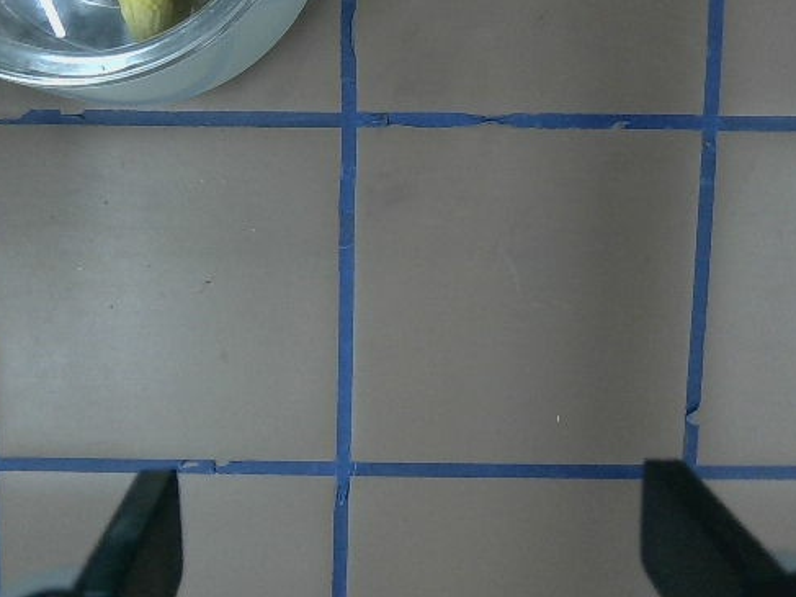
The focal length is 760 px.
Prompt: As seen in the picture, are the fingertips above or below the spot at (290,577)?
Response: above

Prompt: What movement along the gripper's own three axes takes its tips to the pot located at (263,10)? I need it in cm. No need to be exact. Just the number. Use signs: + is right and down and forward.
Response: -6, -14, +24

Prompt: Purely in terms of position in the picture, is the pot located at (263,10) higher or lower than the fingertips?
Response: higher

